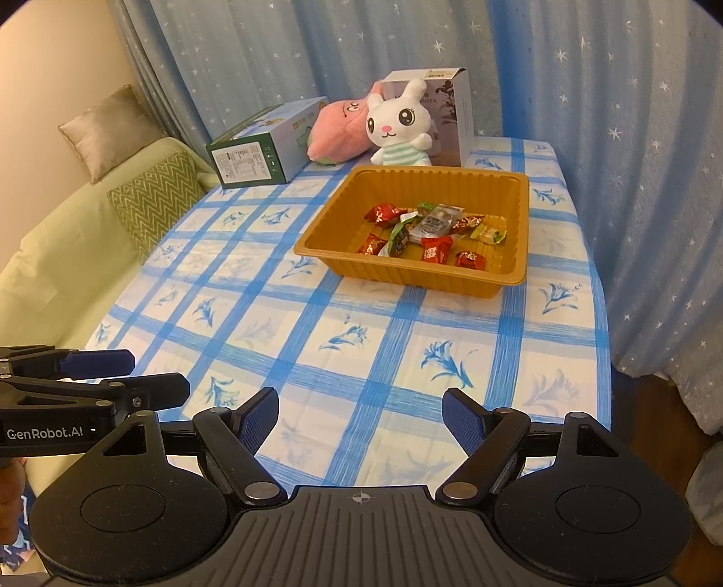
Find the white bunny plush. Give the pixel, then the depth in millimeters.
<400, 126>, 493 mm
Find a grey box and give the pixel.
<452, 117>
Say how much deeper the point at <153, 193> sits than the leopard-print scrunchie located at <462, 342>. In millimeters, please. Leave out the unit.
Not in this picture
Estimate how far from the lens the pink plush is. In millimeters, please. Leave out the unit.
620
